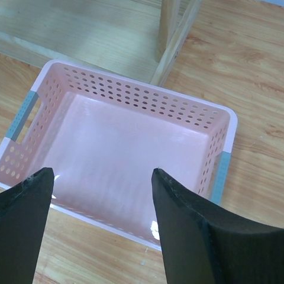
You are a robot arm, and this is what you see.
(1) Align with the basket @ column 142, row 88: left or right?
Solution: Right.
